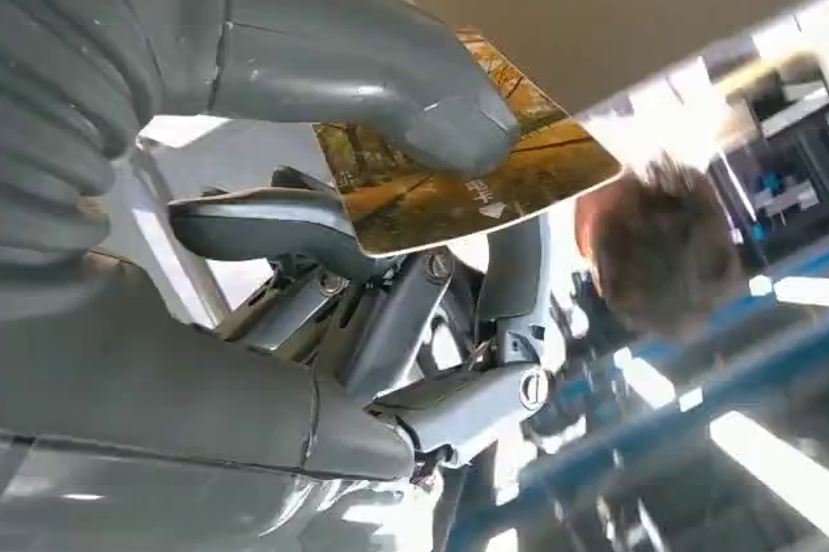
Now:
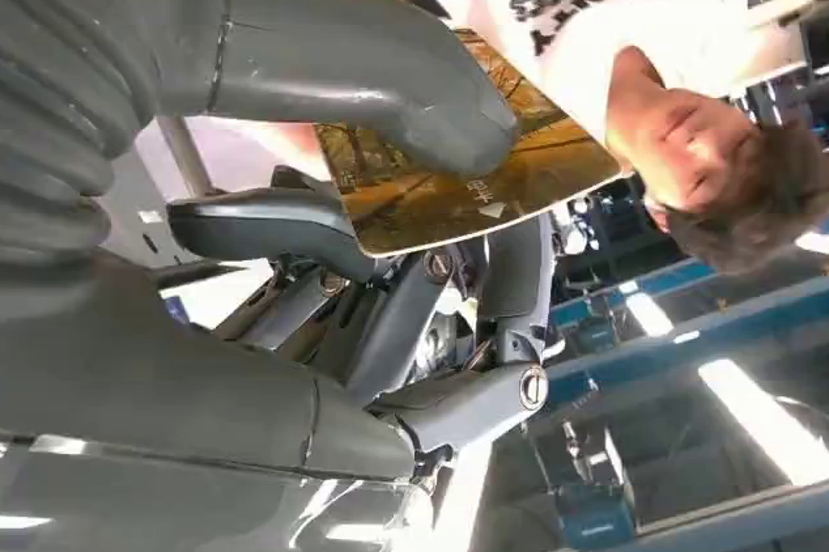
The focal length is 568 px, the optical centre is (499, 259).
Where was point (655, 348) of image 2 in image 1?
[664, 415]
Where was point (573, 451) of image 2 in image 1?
[610, 533]
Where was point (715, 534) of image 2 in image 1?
out of view
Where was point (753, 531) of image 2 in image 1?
out of view
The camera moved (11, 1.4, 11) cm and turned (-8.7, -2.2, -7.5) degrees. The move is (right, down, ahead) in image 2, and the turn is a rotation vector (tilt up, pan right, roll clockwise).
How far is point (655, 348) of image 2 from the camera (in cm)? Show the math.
In image 1: (664, 415)
Lens distortion: small
Without the rotation = (664, 415) rotated by (8.7, 2.2, 7.5) degrees = (666, 348)
Parallax in x = 666 - 655 = 11 px
Pixels from centre = 666 - 499 = 167 px
Depth = (focal length * move right - pixels from centre * move ahead) / parallax = (568 * 11 - 167 * 11) / 11 = (6248 - 1837) / 11 = 4411 / 11 = 401.0 cm
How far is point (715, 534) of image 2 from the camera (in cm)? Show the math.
In image 1: out of view, so can't triangulate
Depth by eye ≈ 213.8 cm
